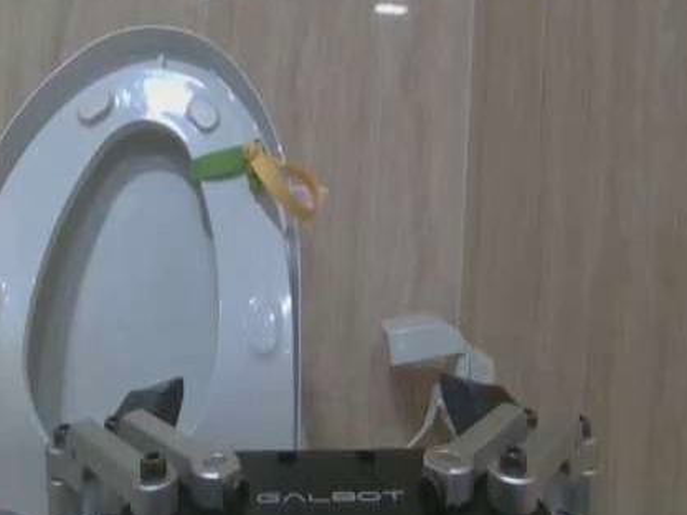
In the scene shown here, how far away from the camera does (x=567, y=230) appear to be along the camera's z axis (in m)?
0.639

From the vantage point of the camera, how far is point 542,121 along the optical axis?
70.1 centimetres

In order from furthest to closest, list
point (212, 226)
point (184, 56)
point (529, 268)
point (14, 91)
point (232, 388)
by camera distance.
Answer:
point (14, 91)
point (529, 268)
point (184, 56)
point (212, 226)
point (232, 388)

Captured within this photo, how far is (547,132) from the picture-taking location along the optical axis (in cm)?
68.6

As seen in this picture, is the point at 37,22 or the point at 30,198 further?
the point at 37,22

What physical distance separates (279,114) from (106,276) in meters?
0.417

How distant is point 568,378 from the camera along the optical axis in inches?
24.62

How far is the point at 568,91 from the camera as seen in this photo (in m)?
0.641

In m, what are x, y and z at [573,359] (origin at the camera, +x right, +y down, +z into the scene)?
(0.254, 0.083, 0.619)

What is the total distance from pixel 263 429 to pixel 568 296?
364mm

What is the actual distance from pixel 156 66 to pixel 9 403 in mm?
339

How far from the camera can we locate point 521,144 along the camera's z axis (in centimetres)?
76.2

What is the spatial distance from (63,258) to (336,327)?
48.7 cm

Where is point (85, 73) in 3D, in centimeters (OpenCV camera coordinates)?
(-32.8, -17.6, 63.6)

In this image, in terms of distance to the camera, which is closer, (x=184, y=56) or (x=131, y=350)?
(x=131, y=350)

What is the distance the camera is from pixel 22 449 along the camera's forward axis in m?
0.516

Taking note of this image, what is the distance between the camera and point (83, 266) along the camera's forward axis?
602 mm

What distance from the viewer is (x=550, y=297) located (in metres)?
0.668

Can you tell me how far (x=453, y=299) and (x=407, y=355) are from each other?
19.0cm

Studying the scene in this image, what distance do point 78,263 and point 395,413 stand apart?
580 millimetres

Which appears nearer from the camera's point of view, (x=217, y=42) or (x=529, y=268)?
(x=529, y=268)

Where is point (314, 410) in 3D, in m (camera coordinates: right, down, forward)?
(-0.054, 0.199, 0.943)

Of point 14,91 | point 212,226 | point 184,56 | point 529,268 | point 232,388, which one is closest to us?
point 232,388
